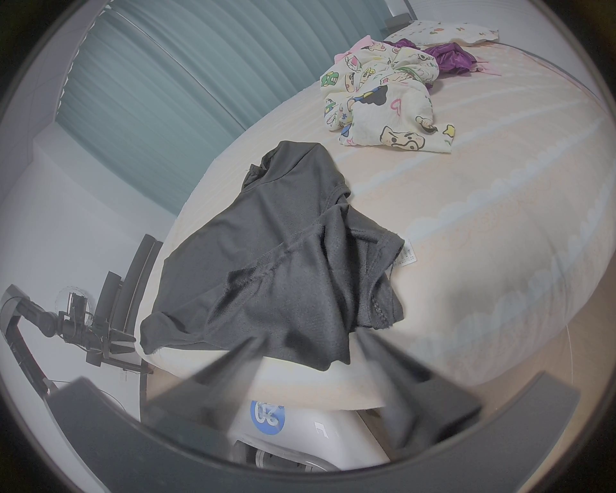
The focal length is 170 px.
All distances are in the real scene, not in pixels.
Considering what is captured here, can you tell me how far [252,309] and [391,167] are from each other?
0.199m

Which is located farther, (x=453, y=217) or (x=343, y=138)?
(x=343, y=138)

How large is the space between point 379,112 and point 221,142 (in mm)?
1843

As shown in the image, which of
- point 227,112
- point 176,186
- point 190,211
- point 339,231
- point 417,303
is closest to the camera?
point 417,303

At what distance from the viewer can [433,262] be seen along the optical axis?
0.095 m

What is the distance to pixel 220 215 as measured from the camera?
329 millimetres

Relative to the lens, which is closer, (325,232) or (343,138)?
(325,232)

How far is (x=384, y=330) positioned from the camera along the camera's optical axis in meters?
0.093

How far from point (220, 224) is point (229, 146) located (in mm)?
1111

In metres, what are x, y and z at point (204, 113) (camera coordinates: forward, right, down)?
(1.158, -0.987, -1.270)

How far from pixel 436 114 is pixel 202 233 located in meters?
0.493

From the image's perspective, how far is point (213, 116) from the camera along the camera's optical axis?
1.200m

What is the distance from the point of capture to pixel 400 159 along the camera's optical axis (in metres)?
0.153

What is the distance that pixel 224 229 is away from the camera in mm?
286

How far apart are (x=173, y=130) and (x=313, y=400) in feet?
7.252

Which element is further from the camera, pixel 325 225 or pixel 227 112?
pixel 227 112

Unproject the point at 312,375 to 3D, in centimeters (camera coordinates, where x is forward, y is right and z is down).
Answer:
(10.4, 0.4, 9.5)

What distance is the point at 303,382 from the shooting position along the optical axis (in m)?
0.106

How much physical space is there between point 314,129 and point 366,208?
0.273 metres

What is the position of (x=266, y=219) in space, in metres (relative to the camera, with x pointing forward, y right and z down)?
(0.219, -0.055, -0.037)

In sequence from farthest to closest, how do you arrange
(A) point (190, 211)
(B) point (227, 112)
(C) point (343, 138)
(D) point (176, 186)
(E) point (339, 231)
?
1. (D) point (176, 186)
2. (B) point (227, 112)
3. (A) point (190, 211)
4. (C) point (343, 138)
5. (E) point (339, 231)

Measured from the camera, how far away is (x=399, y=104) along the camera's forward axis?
14.4 cm

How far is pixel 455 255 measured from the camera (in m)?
0.088
